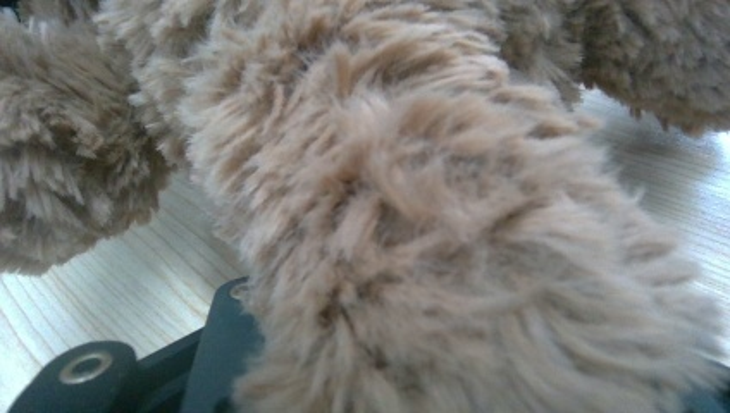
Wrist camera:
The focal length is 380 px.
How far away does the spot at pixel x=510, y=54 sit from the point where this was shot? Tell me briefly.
The z-distance from the camera to the spot at pixel x=510, y=54 is 9.2 cm.
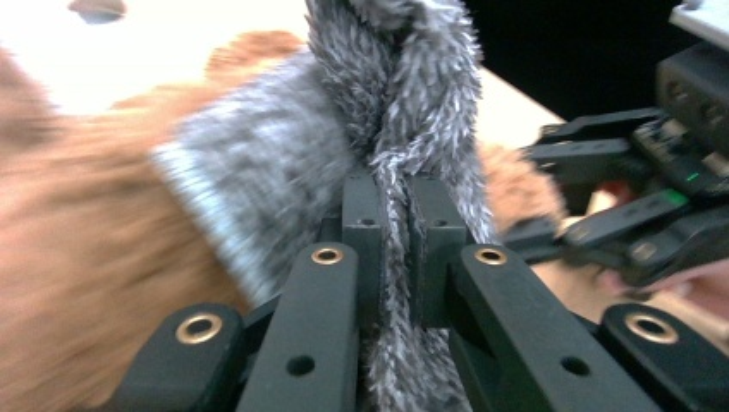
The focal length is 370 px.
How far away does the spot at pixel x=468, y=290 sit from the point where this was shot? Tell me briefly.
The z-distance from the camera to the spot at pixel x=468, y=290 is 7.0 cm.
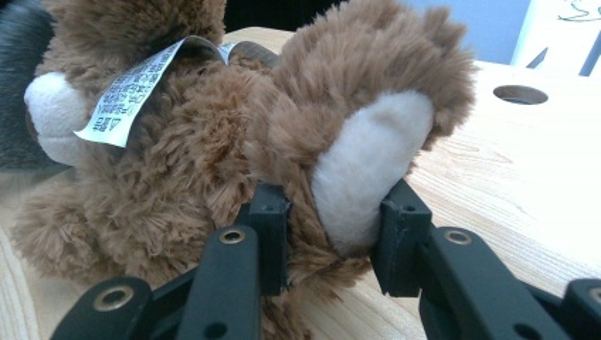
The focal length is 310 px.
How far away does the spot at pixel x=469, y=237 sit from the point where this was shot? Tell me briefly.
The z-distance from the camera to the spot at pixel x=469, y=237 is 7.2 cm.
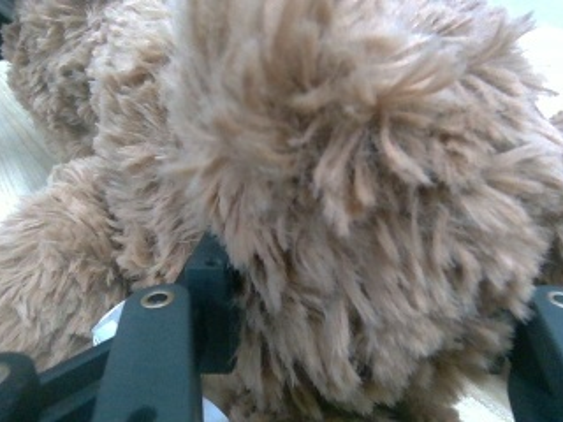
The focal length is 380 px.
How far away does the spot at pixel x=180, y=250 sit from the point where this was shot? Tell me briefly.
The z-distance from the camera to the spot at pixel x=180, y=250 is 9.5 cm.
